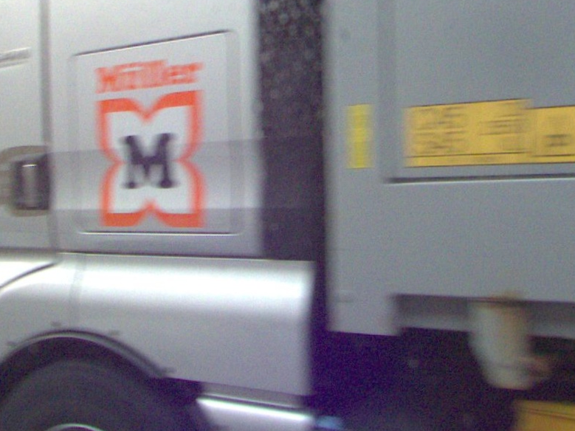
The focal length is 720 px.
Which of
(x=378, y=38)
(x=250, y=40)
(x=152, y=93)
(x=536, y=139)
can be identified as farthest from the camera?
(x=152, y=93)

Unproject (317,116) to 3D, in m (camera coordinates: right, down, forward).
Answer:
(0.07, -0.25, 1.96)

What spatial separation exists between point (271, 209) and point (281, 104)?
29 centimetres

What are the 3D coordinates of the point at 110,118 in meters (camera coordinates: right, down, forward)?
(-0.52, -0.28, 2.09)

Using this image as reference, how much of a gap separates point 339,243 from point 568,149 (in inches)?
21.2

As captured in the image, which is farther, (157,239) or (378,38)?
(157,239)

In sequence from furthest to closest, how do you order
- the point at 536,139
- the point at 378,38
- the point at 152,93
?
1. the point at 152,93
2. the point at 378,38
3. the point at 536,139

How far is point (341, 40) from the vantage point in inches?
68.7

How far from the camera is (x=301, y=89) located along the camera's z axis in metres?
1.93

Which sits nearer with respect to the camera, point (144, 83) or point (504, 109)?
point (504, 109)

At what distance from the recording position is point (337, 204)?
74.6 inches

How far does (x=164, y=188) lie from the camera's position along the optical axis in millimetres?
2059

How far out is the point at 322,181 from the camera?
1.98m

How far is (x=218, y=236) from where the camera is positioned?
2.06 metres

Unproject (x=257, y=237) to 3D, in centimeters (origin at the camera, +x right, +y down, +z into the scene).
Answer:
(-9, 6, 206)

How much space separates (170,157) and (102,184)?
0.25 meters

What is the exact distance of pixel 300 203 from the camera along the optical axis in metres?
2.00

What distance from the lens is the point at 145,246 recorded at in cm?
210

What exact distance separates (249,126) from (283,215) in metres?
0.27

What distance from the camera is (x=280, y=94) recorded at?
6.46 feet

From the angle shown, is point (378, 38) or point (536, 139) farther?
point (378, 38)

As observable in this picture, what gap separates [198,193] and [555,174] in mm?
924

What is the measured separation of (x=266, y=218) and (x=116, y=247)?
46 centimetres
